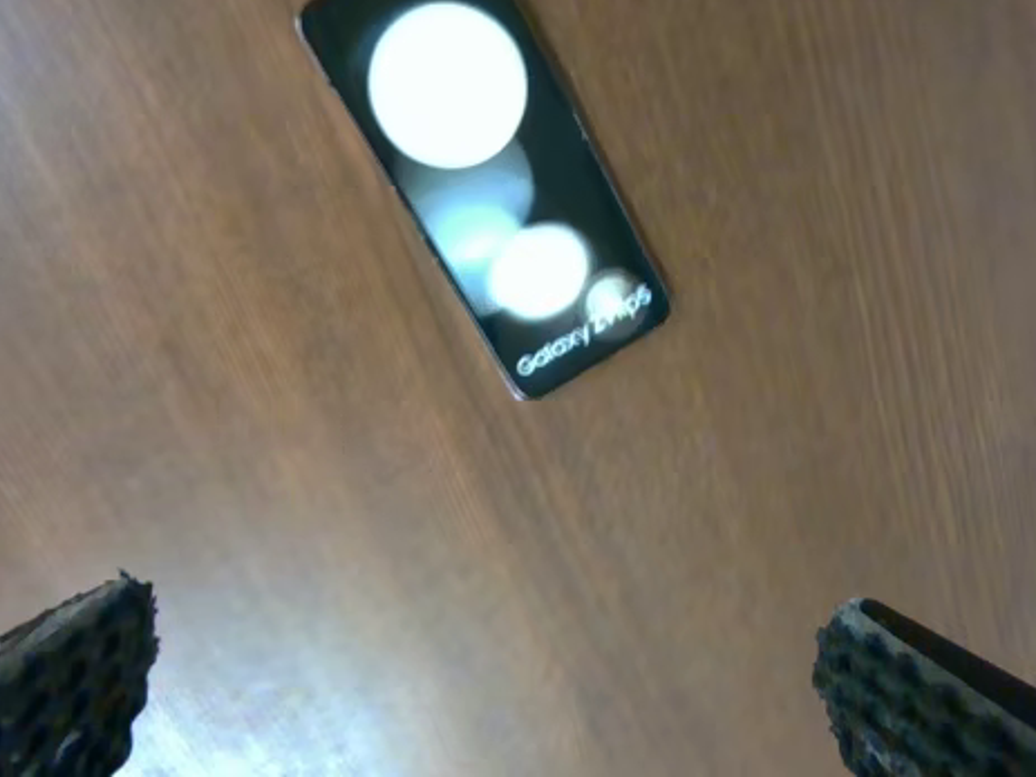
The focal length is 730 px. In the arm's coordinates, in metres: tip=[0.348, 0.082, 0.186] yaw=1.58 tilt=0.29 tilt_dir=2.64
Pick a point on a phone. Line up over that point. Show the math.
Phone: pixel (428, 52)
Where the gripper would land: (429, 359)
Error right in the picture ≈ 0.000 m
Error up in the picture ≈ 0.111 m
Picture right, in the arm's axes = (cos(yaw), sin(yaw)) = (cos(1.58), sin(1.58)) = (-0.009, 1.000)
Picture up, in the arm's axes = (-sin(yaw), cos(yaw)) = (-1.000, -0.009)
Move = error right · picture right + error up · picture up = 0.000 · (-0.009, 1.000) + 0.111 · (-1.000, -0.009) = (-0.111, -0.001) m
Target = tip + move = (0.348, 0.082) + (-0.111, -0.001) = (0.237, 0.081) m
Length of the move = √((-0.111)² + (-0.001)²) = 0.111 m
Lined up before the move (within 0.02 m)? 0.111 ≥ 0.02, so no
